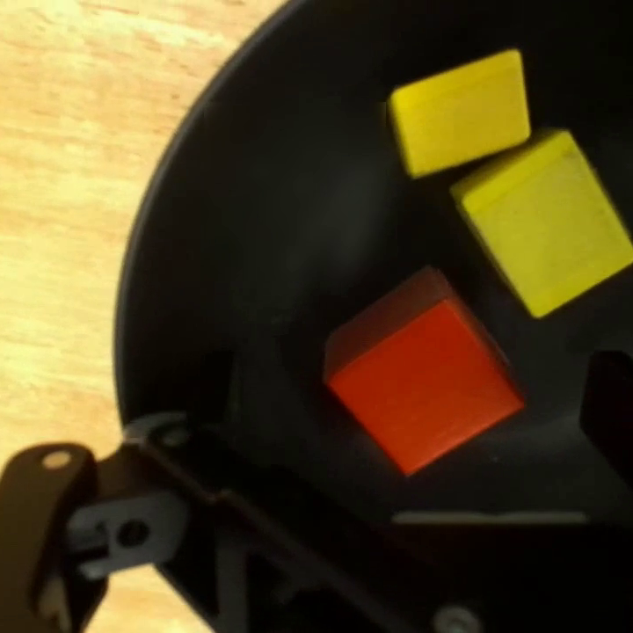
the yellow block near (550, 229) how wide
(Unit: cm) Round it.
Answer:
~3 centimetres
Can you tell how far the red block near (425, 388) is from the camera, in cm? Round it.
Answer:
~15 centimetres
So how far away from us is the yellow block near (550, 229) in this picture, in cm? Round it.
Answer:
~15 centimetres
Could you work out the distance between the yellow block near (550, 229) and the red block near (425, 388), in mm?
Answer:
~46 millimetres
